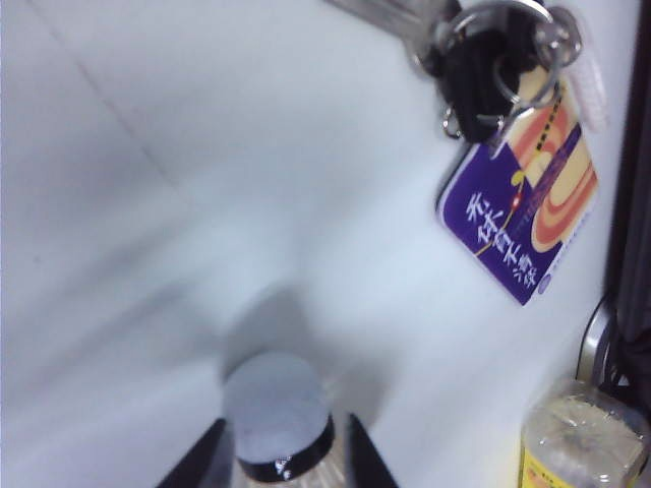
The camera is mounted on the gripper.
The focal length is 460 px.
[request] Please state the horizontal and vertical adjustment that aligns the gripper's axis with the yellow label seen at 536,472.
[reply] 133 mm right; 181 mm down
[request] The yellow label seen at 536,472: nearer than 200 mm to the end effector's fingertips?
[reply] no
